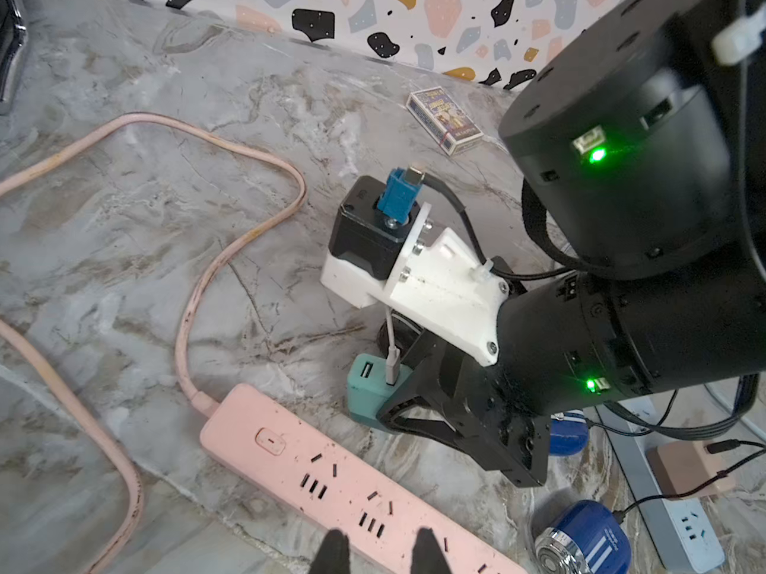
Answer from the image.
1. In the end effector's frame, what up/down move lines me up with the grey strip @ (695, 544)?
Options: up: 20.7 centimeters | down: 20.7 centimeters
down: 20.7 centimeters
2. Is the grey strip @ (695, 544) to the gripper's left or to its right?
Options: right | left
right
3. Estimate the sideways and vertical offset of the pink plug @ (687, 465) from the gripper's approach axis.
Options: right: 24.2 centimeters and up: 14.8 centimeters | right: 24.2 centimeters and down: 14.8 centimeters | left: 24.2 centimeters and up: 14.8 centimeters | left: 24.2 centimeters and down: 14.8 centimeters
right: 24.2 centimeters and down: 14.8 centimeters
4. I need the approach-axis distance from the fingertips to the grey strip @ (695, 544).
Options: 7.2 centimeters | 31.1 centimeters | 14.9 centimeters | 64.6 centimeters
14.9 centimeters
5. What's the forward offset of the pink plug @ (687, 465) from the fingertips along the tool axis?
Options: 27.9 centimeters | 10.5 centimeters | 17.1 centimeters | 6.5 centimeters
17.1 centimeters
